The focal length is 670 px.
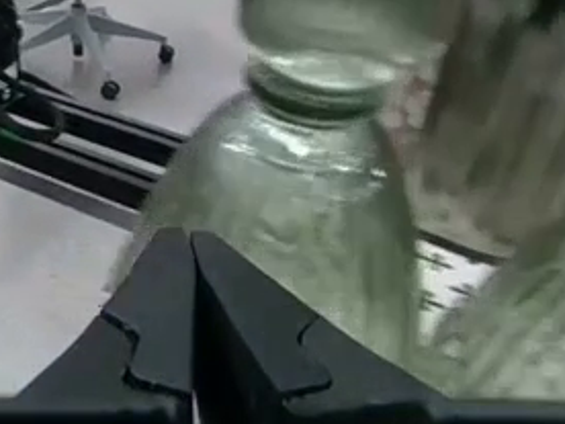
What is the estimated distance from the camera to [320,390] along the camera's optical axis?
6.4cm

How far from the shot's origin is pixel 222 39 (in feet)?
9.156

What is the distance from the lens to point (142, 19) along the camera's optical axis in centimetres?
284.2

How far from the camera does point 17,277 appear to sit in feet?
4.933

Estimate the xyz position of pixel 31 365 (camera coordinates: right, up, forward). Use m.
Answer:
(-0.512, -0.319, 1.321)

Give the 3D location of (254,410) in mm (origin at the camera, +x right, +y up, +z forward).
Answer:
(-3, -20, 72)

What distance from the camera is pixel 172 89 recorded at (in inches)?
93.30

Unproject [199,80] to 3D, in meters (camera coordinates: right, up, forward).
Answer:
(-0.307, 0.487, 2.445)

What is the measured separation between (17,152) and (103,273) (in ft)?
3.825

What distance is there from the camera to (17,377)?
4.237 feet

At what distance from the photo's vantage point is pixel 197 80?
8.014 feet

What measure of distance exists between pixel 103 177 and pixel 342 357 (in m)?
0.390

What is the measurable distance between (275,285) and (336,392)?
25 mm

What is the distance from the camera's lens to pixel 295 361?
0.225 ft

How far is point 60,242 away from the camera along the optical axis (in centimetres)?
163.0
